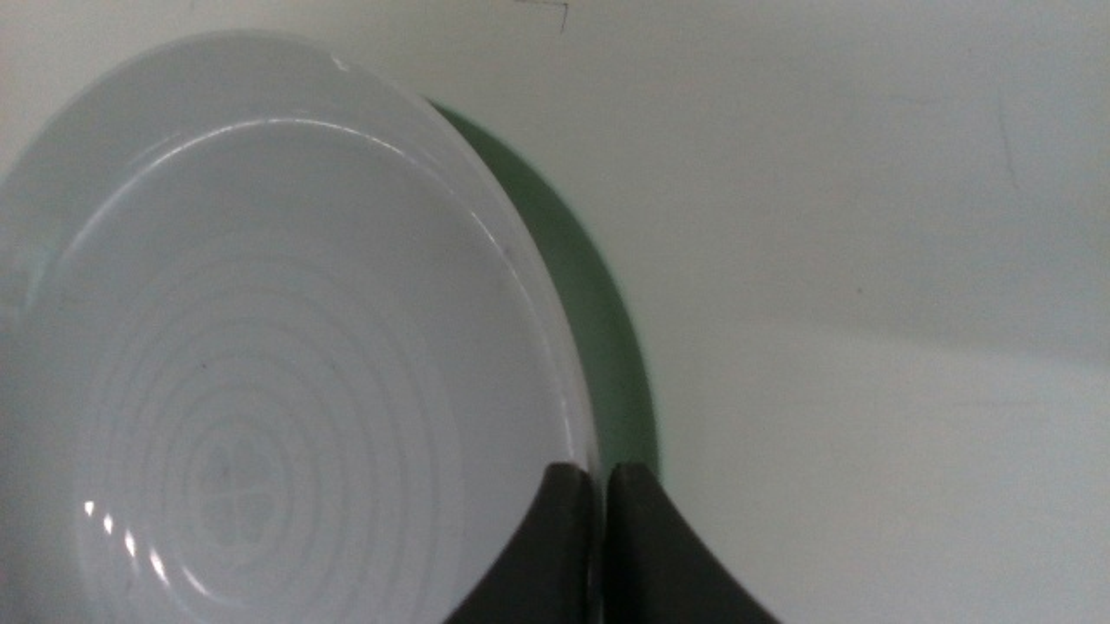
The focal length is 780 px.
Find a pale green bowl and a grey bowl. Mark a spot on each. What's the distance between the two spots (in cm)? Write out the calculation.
Pale green bowl: pixel (597, 330), depth: about 18.2 cm
Grey bowl: pixel (261, 382), depth: about 17.8 cm
Difference across the image: about 7.7 cm
Depth difference = 18.2 - 17.8 = 0.4 cm
Total distance = sqrt(difference across the image^2 + depth difference^2) = sqrt(7.7^2 + 0.4^2) = 7.7 cm
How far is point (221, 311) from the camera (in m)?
0.182
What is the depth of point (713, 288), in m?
0.174
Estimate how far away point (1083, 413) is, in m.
0.151
